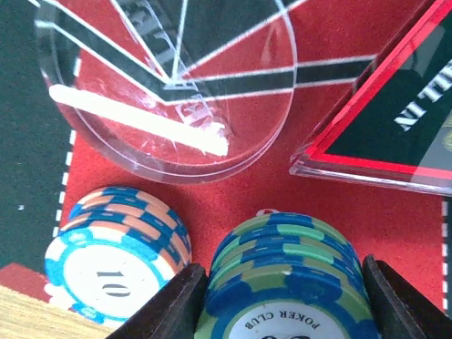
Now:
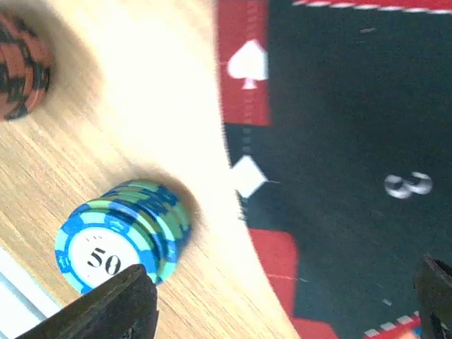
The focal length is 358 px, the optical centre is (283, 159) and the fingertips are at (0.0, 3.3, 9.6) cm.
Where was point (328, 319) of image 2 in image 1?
[7, 260]
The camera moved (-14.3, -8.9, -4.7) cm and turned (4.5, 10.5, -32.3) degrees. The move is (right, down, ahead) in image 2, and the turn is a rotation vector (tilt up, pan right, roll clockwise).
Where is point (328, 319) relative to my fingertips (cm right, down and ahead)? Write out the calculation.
In image 1: (7, 260)
Lens distortion: small
Corrected for the turn = (7, 260) rotated by (-4.5, -10.5, 32.3) degrees = (-141, 93)
Shift in x = -141 - 328 = -469 px
Pixels from centre = -141 - 283 = -424 px
Depth = (focal length * move right - pixels from centre * move ahead) / shift = (358 * (-14.3) - (-424) * (-4.7)) / (-469) = (-5119.4 - 1992.8) / (-469) = -7112.2 / (-469) = 15.2 cm
Right of the camera = (x - centre x) * depth / focal length = (328 - 283) * 15.2 / 358 = 1.9 cm
Down from the camera = (y - centre y) * depth / focal length = (319 - 159) * 15.2 / 358 = 6.8 cm
From the fingertips = (right, down, depth) - fingertips = (1.9, 6.8, 15.2) - (0.0, 3.3, 9.6) = (1.9, 3.5, 5.6) cm
Between the fingers? no
